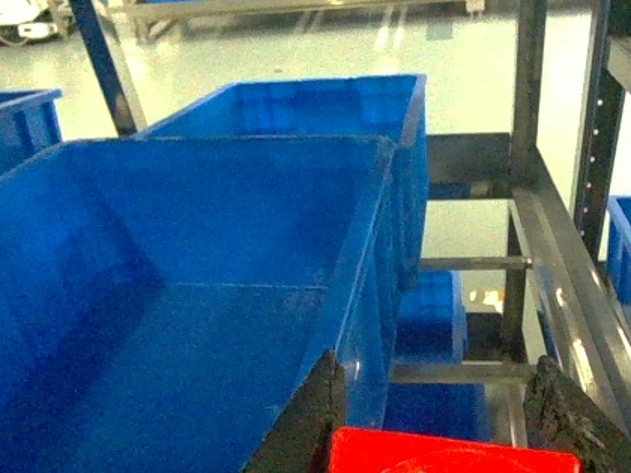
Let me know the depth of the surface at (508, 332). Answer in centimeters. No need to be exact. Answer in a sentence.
The depth is 116cm.
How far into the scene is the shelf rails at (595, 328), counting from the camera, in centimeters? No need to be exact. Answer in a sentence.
The depth is 54cm.
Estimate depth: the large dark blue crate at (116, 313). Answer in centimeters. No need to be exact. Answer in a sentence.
The depth is 62cm.
